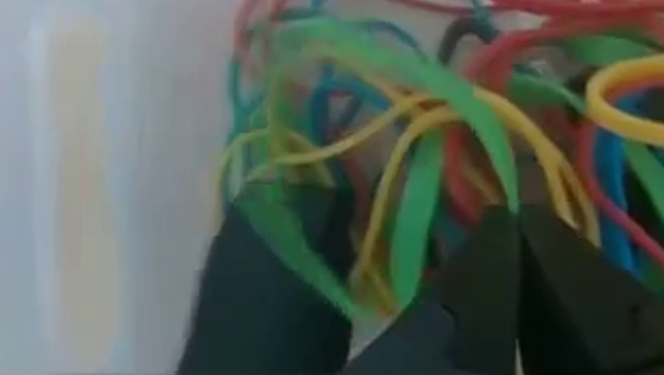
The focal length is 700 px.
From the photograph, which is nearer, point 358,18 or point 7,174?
point 358,18

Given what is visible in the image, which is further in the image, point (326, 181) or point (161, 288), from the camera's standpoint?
point (161, 288)

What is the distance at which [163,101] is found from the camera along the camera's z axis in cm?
17.6

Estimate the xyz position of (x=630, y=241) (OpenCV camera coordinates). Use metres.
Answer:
(0.055, 0.010, 0.122)

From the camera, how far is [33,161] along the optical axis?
0.184 m

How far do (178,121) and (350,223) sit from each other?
2.22 inches

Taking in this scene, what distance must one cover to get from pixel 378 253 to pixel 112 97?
0.267 ft

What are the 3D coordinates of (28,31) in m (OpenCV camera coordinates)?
(-0.074, -0.039, 0.182)

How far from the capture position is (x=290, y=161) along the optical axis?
0.148m

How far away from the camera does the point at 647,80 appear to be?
0.126 metres

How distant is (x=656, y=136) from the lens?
0.117m

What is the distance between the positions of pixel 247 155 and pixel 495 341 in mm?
99

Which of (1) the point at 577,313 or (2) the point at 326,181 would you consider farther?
(2) the point at 326,181

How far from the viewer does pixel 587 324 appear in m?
0.067

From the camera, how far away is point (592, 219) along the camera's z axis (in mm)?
123

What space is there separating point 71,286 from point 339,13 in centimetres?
9.4

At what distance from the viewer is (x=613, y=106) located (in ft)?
0.415

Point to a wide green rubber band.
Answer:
(457, 97)
